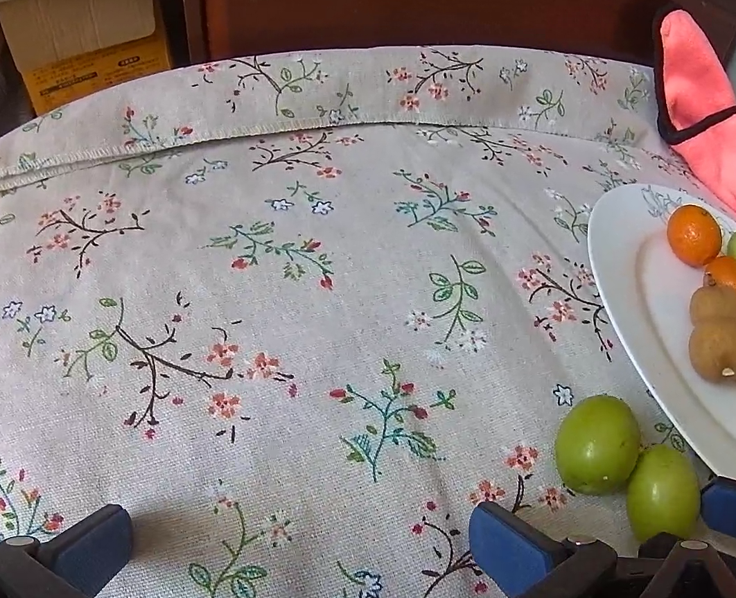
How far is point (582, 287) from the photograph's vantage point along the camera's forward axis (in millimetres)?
219

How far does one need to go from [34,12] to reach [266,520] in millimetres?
395

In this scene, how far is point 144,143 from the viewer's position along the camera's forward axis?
0.24 m

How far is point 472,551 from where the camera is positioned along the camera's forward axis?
0.436ft

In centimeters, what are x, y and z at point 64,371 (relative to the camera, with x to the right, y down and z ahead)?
(-10.9, 2.3, 16.3)

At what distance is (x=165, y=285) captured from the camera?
19.1 centimetres

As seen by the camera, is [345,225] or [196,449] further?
[345,225]

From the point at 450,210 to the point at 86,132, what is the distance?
189 mm

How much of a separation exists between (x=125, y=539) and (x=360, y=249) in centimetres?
14.2

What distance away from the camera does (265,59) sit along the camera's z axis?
0.26 meters

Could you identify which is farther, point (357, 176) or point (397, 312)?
point (357, 176)

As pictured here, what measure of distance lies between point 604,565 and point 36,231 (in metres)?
0.25

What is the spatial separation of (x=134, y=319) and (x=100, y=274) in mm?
32

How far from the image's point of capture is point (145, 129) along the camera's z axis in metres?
0.25

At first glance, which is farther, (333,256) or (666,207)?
(666,207)

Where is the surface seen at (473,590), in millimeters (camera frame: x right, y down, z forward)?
(34, 85, 135)

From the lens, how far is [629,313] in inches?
7.73

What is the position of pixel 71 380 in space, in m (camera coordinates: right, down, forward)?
(-0.105, 0.026, 0.162)

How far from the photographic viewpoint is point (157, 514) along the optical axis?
0.14 meters

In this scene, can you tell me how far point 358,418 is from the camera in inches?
6.57

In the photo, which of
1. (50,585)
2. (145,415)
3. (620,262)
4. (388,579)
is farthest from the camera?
(620,262)

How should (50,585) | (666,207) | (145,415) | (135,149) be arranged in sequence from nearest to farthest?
(50,585), (145,415), (135,149), (666,207)

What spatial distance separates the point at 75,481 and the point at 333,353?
9.9 centimetres
